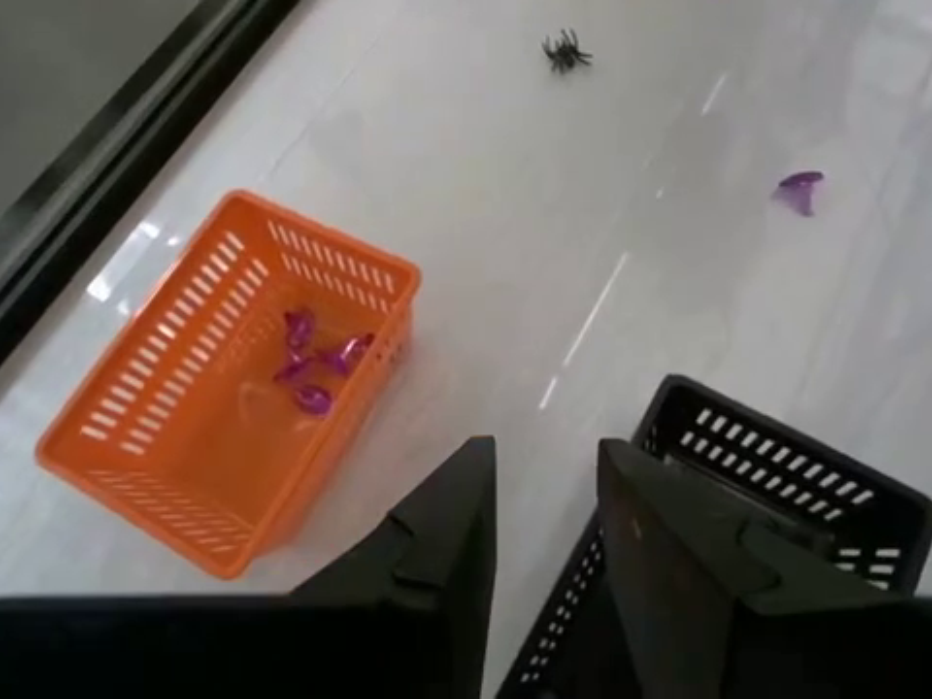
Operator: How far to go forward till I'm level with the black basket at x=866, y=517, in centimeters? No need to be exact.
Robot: Close to 12 centimeters.
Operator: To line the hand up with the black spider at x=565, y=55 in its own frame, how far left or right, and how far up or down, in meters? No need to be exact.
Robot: To line the gripper up with the black spider at x=565, y=55 in its own frame, it should move 0.04 meters right and 0.10 meters up.
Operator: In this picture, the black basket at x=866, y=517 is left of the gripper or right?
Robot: I'd say right.
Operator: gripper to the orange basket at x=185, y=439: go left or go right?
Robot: Left, that's it.
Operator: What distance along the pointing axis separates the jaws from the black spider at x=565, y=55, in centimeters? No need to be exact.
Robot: Something like 34 centimeters.
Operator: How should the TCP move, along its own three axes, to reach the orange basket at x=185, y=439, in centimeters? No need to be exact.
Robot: It's 17 centimeters left, 9 centimeters down and 19 centimeters forward.
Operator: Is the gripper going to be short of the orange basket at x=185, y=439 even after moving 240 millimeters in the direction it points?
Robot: no
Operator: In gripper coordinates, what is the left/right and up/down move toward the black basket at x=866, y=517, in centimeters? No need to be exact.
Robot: The alignment correction needed for the black basket at x=866, y=517 in the gripper's own frame is 14 centimeters right and 9 centimeters down.
